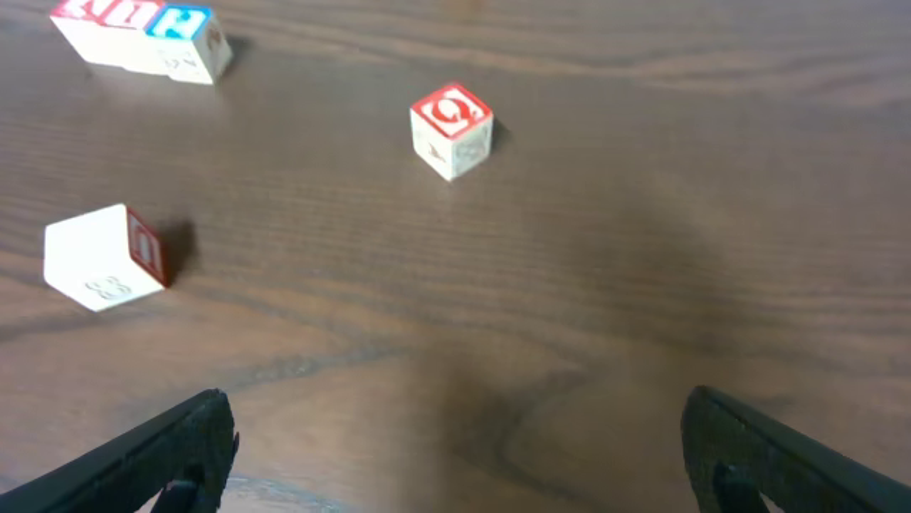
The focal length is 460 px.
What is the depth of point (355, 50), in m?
0.294
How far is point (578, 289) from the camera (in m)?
0.210
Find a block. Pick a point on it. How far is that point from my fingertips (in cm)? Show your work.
Where the fingertips would meet: pixel (450, 424), depth ≈ 9.5 cm
Block: pixel (103, 247), depth ≈ 18.7 cm
Ahead = object depth - fingertip depth = 18.7 - 9.5 = 9.2 cm
Right of the fingertips ≈ -14.2 cm
Down from the fingertips ≈ -3.8 cm
Straight-line distance = √(ahead² + right² + down²) = √(9.2² + (-14.2)² + (-3.8)²) = 17.3 cm
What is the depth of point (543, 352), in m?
0.195
